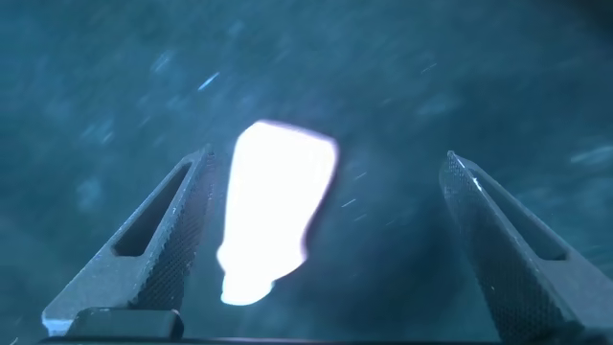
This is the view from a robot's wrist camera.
[request] Do you know how wide the white bottle is, in inches? Answer in JSON.
[reply] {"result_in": 2.0}
[request] From where this photo was taken, how far away is the white bottle, in inches? Answer in JSON.
[reply] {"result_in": 7.0}
